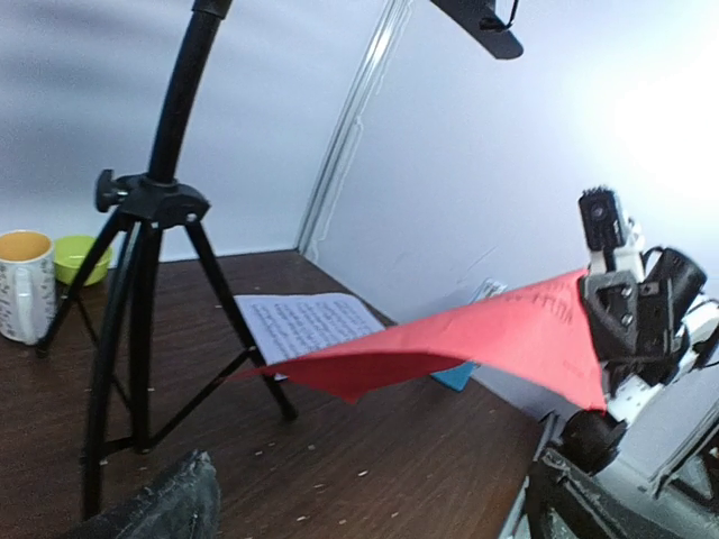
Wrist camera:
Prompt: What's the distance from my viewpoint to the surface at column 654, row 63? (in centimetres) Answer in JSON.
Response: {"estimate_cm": 48.9}

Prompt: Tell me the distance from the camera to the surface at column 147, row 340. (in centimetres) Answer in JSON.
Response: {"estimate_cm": 25.4}

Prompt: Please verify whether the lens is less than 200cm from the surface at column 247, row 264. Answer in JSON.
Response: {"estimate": true}

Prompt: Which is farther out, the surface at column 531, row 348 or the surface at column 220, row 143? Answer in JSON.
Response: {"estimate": "surface at column 220, row 143"}

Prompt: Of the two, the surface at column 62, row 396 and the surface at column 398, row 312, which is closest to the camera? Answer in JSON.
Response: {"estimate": "surface at column 62, row 396"}

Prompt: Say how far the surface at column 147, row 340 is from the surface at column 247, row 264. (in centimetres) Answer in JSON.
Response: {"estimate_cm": 53.3}

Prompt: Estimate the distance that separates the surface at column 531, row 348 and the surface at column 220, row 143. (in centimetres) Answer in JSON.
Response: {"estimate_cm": 67.4}

